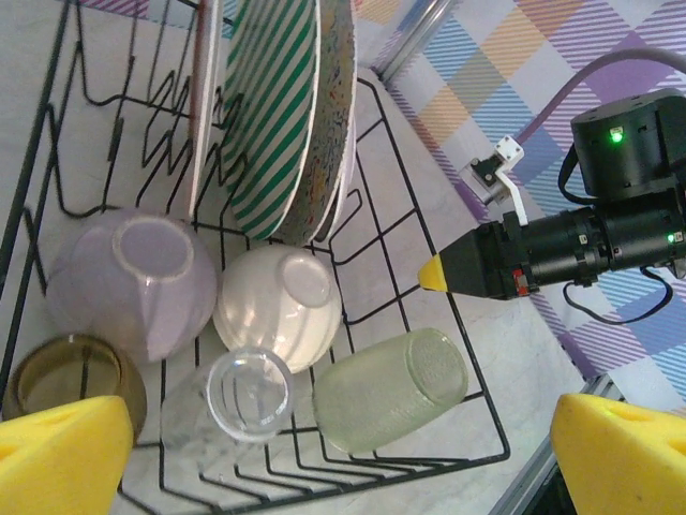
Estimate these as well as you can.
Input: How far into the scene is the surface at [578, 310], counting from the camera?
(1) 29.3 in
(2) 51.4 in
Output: 1
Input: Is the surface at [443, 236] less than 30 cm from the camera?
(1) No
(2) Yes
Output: 1
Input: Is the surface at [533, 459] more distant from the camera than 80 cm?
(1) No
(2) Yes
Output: 1
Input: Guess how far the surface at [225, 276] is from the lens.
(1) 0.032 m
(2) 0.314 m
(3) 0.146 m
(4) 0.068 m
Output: 2
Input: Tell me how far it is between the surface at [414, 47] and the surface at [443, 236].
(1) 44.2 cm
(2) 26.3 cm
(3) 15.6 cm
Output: 1
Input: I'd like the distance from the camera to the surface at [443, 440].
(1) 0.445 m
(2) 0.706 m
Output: 1
